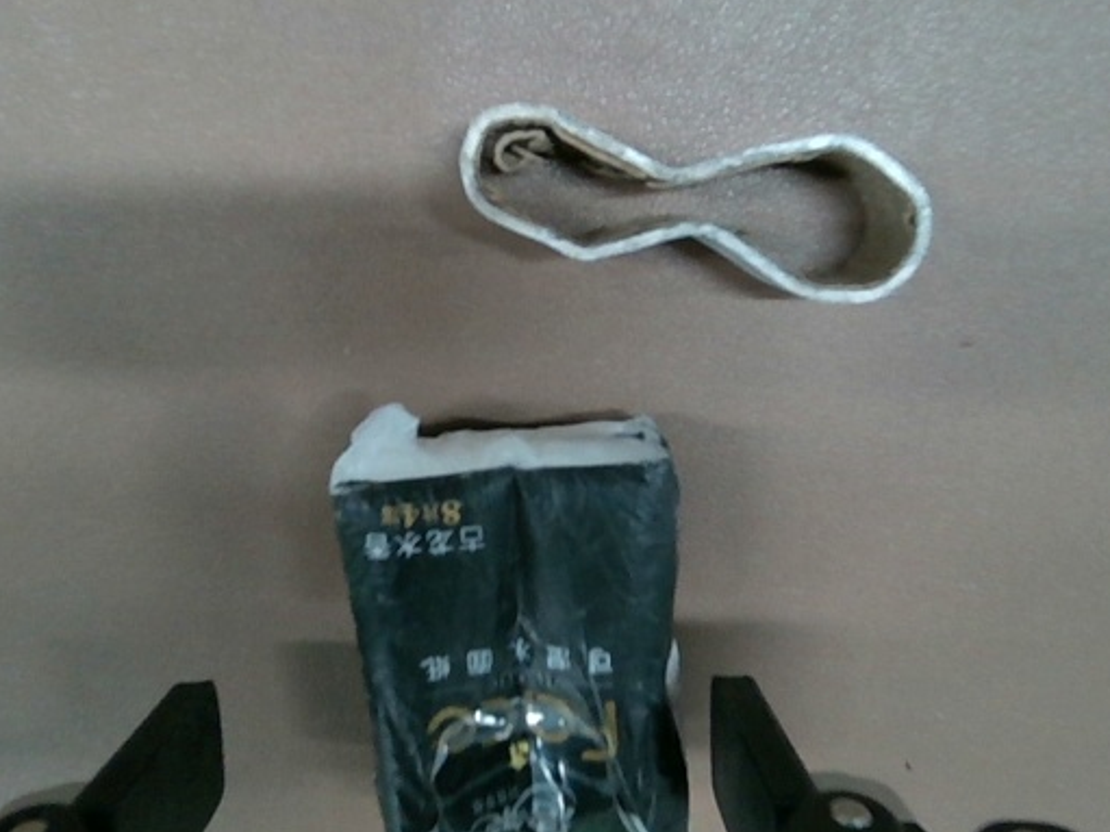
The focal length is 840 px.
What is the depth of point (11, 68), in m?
0.131
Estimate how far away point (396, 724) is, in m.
0.131
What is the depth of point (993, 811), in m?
0.172
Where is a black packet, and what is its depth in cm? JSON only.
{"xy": [509, 555], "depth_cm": 12.5}
